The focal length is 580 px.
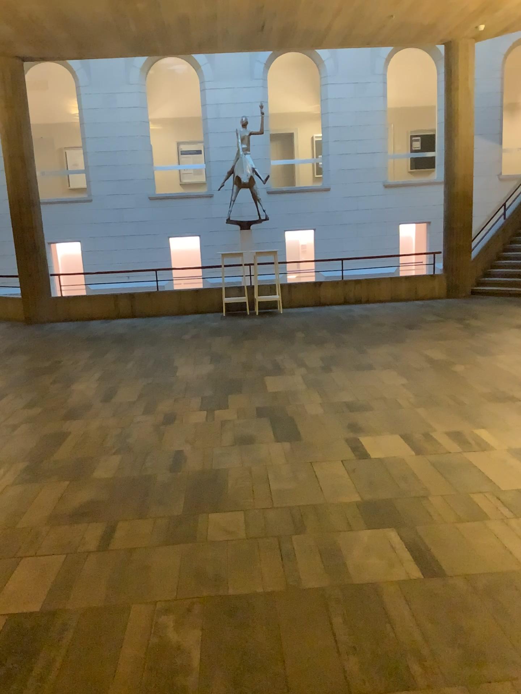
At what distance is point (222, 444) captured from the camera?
425 centimetres

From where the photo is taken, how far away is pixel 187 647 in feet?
7.13

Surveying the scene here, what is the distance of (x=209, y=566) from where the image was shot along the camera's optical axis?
270cm

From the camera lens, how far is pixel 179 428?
15.2 feet

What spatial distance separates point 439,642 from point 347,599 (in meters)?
0.41

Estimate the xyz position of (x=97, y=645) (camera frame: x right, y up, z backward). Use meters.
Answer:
(-0.62, -1.18, -2.21)

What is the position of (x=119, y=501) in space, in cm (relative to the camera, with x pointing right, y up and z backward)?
(-82, -96, -339)

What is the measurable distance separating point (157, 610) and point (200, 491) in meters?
1.13

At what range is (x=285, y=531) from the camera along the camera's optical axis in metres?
2.98

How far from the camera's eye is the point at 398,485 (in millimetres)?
3430

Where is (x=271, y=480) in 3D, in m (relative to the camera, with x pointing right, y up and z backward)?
(0.08, -0.88, -3.62)

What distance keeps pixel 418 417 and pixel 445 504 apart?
1476mm

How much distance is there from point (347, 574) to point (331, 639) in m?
0.43

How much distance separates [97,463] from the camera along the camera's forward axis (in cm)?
397

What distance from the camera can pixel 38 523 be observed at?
318cm

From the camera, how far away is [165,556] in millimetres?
2799
